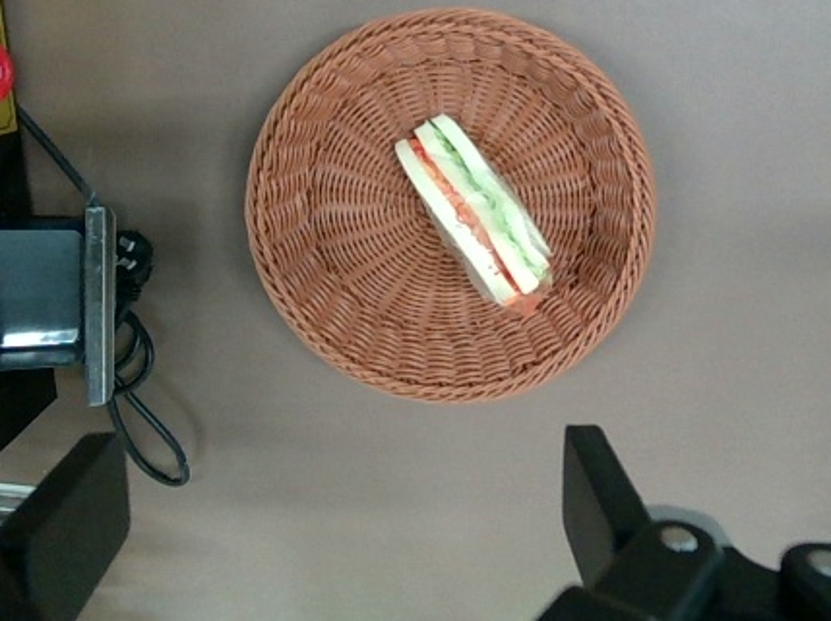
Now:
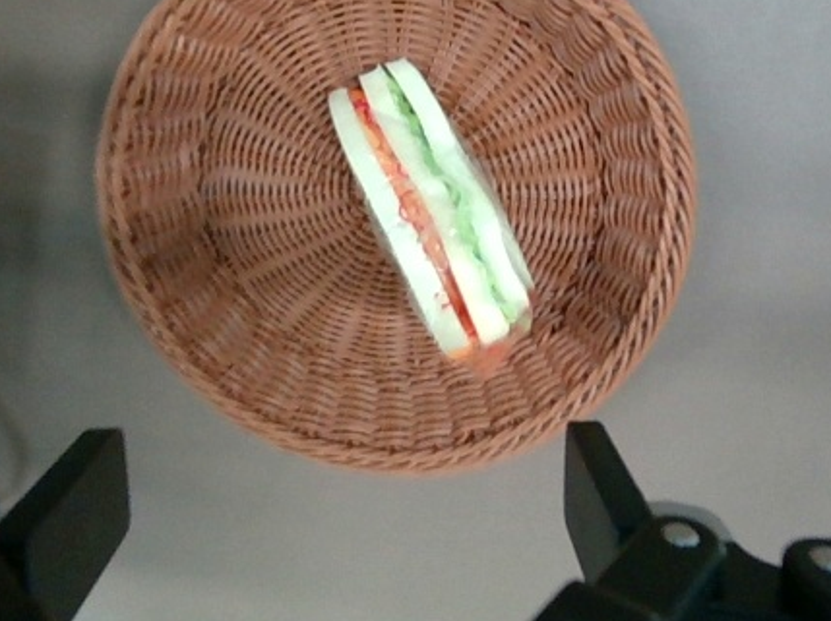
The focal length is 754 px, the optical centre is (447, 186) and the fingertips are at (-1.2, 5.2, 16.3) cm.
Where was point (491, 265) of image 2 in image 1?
[521, 244]
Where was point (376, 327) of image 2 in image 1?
[446, 302]
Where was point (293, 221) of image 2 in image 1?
[378, 235]
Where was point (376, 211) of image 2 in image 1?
[440, 218]
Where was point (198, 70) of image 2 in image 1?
[303, 140]
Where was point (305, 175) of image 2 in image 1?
[383, 201]
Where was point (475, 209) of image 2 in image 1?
[506, 209]
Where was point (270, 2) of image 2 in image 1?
[346, 88]
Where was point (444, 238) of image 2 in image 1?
[488, 230]
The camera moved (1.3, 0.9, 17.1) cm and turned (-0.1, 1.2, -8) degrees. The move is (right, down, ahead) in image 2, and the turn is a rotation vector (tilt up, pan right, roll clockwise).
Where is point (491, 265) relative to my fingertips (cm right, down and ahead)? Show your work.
In image 1: (521, 244)
Lens distortion: small, but the point shifts too little to triangulate reliably
Estimated depth ≈ 30.9 cm
Right of the camera = (x - centre x) · depth / focal length = (491 - 447) · 30.9 / 754 = 1.8 cm
Down from the camera = (y - centre y) · depth / focal length = (265 - 186) · 30.9 / 754 = 3.2 cm
From the fingertips = (right, down, depth) - fingertips = (1.8, 3.2, 30.9) - (-1.2, 5.2, 16.3) = (3.0, -2.0, 14.6) cm
Between the fingers? no
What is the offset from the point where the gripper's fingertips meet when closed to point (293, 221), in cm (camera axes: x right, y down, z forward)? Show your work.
In image 1: (378, 235)
Lens distortion: small
Corrected for the turn = (378, 235) rotated by (0.1, -1.2, 8) degrees = (356, 223)
Shift in x = 356 - 293 = 63 px
Pixels from centre = 356 - 447 = -91 px
Depth = (focal length · move right - pixels from centre · move ahead) / shift = (754 · 1.3 - (-91) · 17.1) / 63 = (980.2 - (-1556.1)) / 63 = 2536.3 / 63 = 40.3 cm
Right of the camera = (x - centre x) · depth / focal length = (293 - 447) · 40.3 / 754 = -8.2 cm
Down from the camera = (y - centre y) · depth / focal length = (221 - 186) · 40.3 / 754 = 1.9 cm
From the fingertips = (right, down, depth) - fingertips = (-8.2, 1.9, 40.3) - (-1.2, 5.2, 16.3) = (-7.0, -3.3, 24.0) cm
Between the fingers? no
